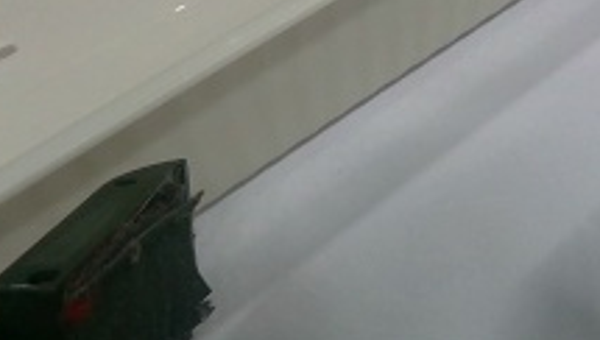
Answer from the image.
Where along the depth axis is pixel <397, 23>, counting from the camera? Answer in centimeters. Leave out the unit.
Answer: 12.5
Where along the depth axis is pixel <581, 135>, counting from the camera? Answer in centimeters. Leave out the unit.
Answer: 12.6
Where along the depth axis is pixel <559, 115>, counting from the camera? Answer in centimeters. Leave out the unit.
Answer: 13.0
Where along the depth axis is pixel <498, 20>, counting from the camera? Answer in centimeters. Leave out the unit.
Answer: 14.7
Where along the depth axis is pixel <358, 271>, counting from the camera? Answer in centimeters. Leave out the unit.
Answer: 11.7
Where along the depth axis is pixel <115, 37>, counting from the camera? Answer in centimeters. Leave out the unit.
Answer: 15.9
